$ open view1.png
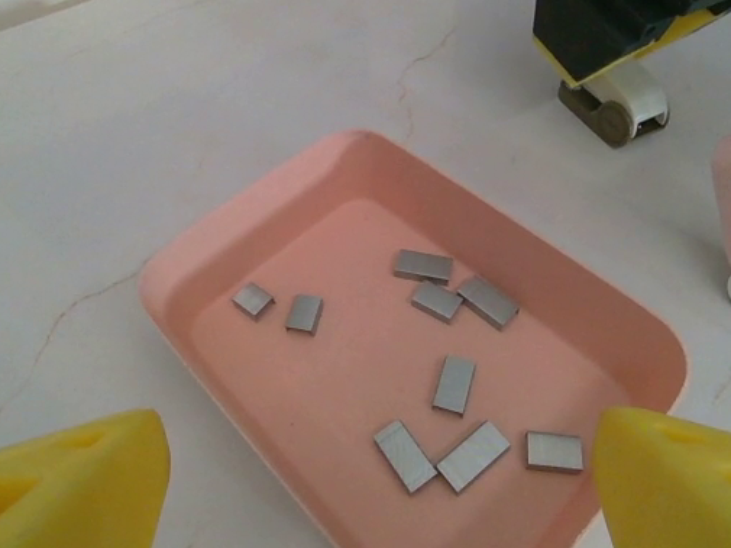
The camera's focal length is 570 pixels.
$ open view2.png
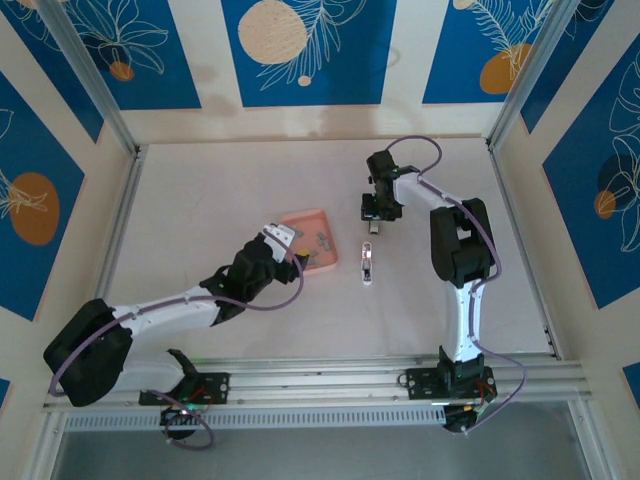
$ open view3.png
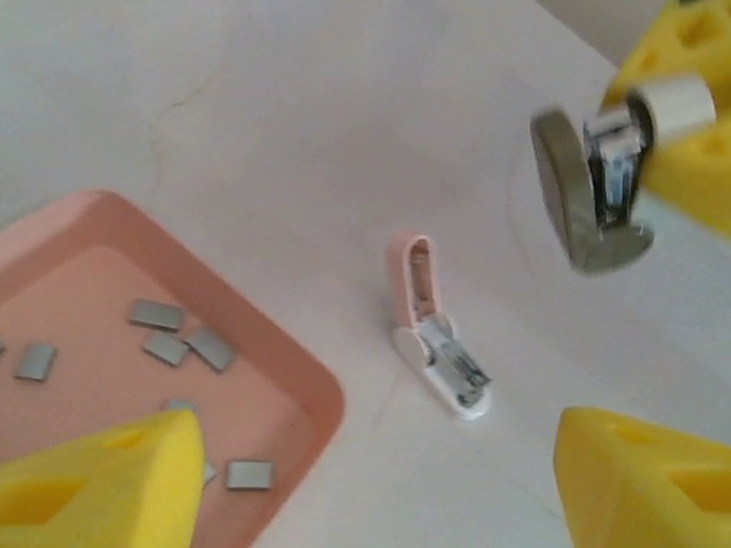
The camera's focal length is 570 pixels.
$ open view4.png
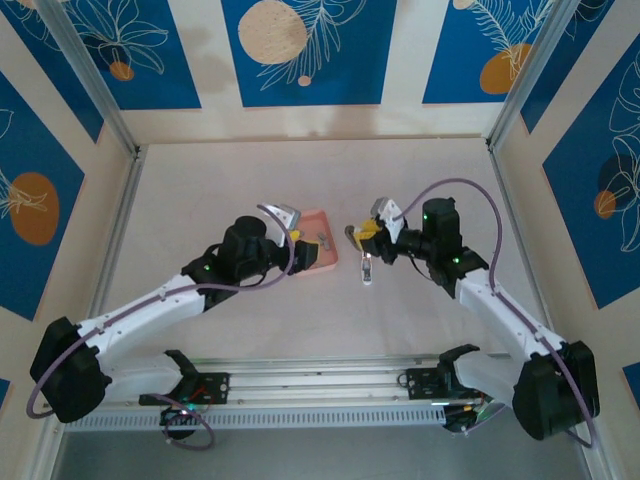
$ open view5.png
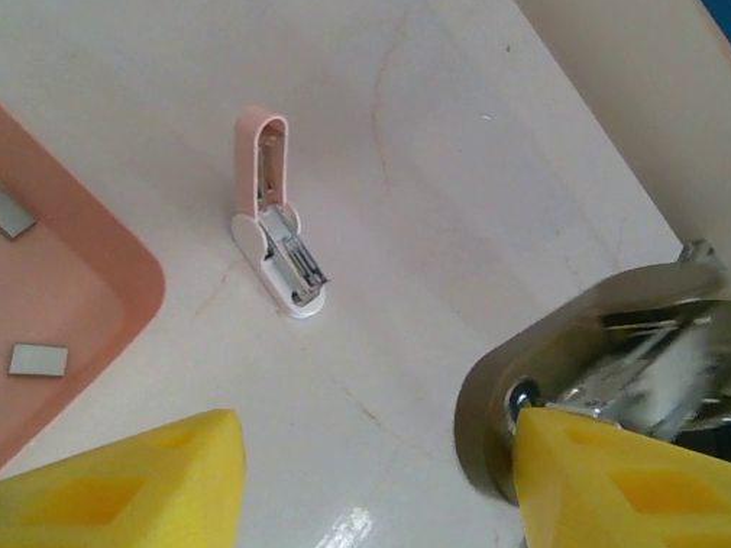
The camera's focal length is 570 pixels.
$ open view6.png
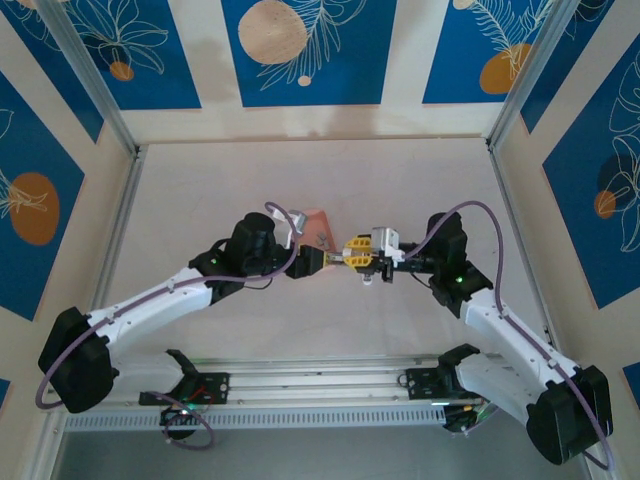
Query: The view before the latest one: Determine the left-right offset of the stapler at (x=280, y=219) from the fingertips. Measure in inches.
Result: 2.0 inches left
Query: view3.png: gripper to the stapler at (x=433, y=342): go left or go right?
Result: Right
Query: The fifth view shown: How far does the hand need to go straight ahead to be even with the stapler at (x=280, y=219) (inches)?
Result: 8.1 inches
